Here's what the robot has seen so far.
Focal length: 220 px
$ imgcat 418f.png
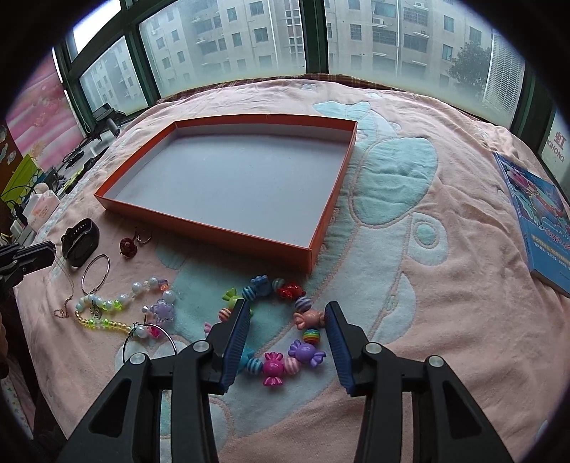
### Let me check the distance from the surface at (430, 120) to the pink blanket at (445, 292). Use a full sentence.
The distance from the surface at (430, 120) to the pink blanket at (445, 292) is 13.3 in.

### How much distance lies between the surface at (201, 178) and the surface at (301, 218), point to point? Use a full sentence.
The distance separating the surface at (201, 178) and the surface at (301, 218) is roughly 5.2 in.

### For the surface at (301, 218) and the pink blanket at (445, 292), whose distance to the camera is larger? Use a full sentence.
Seen from the camera, of the surface at (301, 218) and the pink blanket at (445, 292) the further one is the surface at (301, 218).

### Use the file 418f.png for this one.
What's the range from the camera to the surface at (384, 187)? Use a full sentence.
The estimated depth of the surface at (384, 187) from the camera is 7.4 in.

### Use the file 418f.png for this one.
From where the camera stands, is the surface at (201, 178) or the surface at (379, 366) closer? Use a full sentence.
Weighing the surface at (201, 178) against the surface at (379, 366) for camera distance, the nearer is the surface at (379, 366).

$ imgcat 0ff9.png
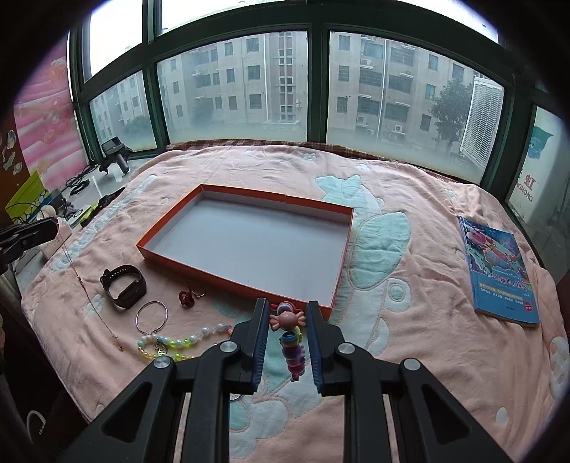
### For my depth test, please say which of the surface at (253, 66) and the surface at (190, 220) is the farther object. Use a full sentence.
Of the surface at (253, 66) and the surface at (190, 220), the more remote from the camera is the surface at (253, 66).

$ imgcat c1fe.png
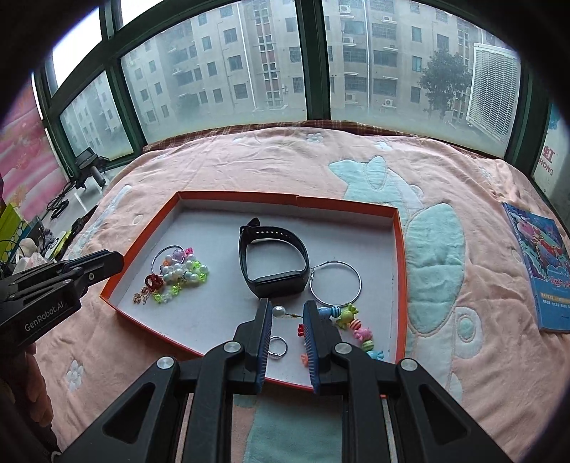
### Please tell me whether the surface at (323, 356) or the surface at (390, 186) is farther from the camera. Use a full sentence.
Between the surface at (323, 356) and the surface at (390, 186), the object deeper in the scene is the surface at (390, 186).

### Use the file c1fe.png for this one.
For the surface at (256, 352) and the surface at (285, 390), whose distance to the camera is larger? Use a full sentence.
Of the surface at (256, 352) and the surface at (285, 390), the more distant from the viewpoint is the surface at (285, 390).

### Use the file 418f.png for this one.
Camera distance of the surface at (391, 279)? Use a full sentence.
The camera's distance to the surface at (391, 279) comes out to 5.3 in.

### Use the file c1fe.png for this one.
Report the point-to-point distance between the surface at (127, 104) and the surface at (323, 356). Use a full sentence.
The distance separating the surface at (127, 104) and the surface at (323, 356) is roughly 32.8 in.

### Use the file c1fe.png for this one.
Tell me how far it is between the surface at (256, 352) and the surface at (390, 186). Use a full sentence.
The surface at (256, 352) and the surface at (390, 186) are 12.1 in apart.

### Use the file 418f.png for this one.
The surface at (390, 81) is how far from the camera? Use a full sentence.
The camera is separated from the surface at (390, 81) by 15.2 in.

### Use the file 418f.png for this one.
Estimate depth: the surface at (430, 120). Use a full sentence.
The surface at (430, 120) lies at roughly 11.1 in from the camera.

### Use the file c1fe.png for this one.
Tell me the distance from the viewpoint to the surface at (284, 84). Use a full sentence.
The surface at (284, 84) has a depth from the camera of 16.6 in.

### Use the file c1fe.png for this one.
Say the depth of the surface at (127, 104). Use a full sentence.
The distance between the lens and the surface at (127, 104) is 18.2 in.

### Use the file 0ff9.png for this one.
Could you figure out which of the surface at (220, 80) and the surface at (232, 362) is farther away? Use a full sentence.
Between the surface at (220, 80) and the surface at (232, 362), the object deeper in the scene is the surface at (220, 80).

